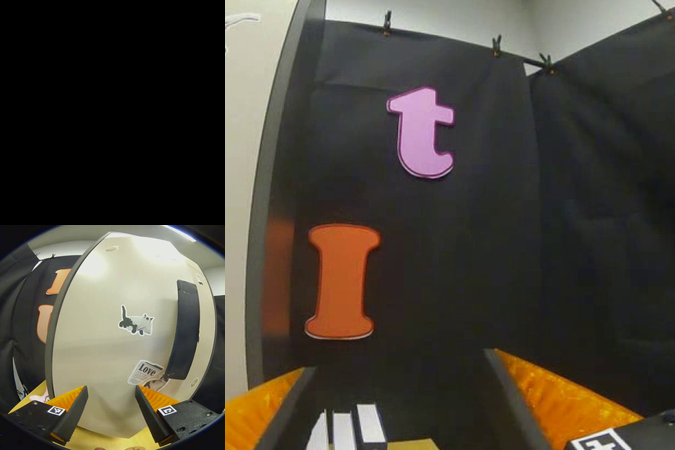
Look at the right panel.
Between point (x=357, y=70) and point (x=247, y=177), the nearer to the camera turns out to be point (x=247, y=177).
Point (x=394, y=320) is at a depth of 76.4 centimetres.
Out of point (x=472, y=311) and point (x=363, y=445), closest to the camera is point (x=363, y=445).
